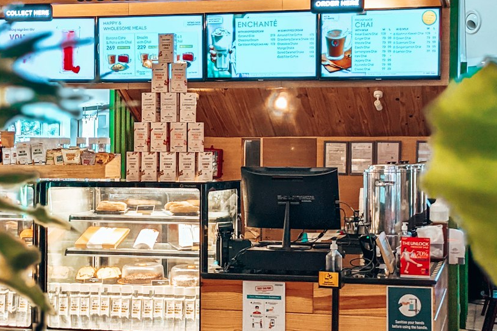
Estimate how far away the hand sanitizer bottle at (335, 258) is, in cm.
436.3
